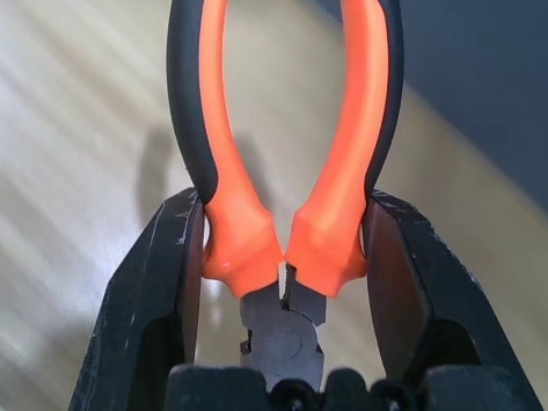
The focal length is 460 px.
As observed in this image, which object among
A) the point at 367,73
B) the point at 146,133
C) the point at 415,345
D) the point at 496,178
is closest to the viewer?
the point at 415,345

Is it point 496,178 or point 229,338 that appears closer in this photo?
point 229,338

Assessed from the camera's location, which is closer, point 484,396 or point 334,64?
point 484,396

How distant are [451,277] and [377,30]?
5.9 centimetres

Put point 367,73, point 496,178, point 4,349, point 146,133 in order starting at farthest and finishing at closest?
point 496,178 → point 146,133 → point 4,349 → point 367,73

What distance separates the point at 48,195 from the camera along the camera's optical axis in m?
0.19

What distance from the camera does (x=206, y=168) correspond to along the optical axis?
0.11 meters

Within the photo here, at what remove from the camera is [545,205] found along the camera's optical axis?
0.837 ft

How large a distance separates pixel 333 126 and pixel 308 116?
1.4 centimetres

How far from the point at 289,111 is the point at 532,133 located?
119 millimetres

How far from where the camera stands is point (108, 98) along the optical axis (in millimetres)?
209

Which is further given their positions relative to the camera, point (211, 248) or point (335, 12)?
point (335, 12)

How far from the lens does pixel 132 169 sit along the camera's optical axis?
0.20 metres

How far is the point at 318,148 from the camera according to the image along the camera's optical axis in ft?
0.77

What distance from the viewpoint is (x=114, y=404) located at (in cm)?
6.5

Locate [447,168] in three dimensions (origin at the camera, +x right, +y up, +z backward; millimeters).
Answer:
(94, 21, -252)

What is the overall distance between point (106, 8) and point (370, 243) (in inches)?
7.33

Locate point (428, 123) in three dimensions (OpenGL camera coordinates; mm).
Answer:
(86, 46, -258)

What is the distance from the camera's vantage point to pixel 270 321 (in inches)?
4.59

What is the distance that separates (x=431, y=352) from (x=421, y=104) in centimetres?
19.6

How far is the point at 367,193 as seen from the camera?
119 mm

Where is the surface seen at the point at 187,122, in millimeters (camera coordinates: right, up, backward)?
(-20, 20, -105)

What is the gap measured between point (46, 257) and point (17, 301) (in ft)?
0.06
